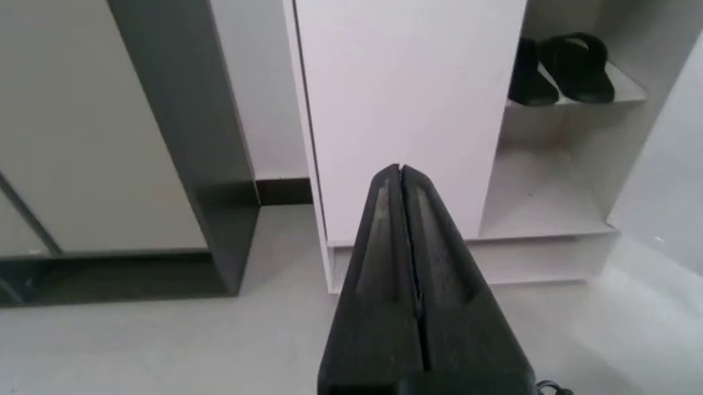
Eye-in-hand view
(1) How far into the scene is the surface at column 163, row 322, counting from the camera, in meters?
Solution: Depth: 0.729 meters.
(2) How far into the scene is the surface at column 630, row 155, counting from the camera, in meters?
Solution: Depth: 0.588 meters.
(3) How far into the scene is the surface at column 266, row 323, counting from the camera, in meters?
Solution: Depth: 0.716 meters.
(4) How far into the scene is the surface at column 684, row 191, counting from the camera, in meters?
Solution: Depth: 0.537 meters.
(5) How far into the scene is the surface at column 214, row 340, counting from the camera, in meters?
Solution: Depth: 0.698 meters.
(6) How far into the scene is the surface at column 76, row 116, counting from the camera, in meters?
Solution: Depth: 0.514 meters.
